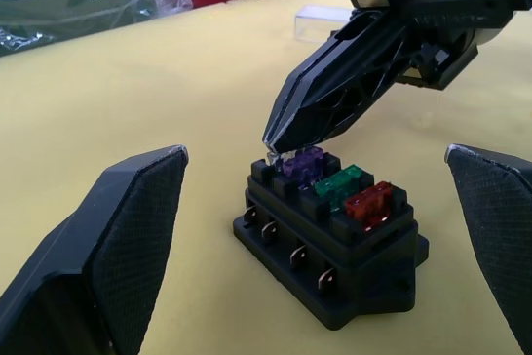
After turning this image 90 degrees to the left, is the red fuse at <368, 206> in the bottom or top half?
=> top
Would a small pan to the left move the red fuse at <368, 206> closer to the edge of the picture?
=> yes
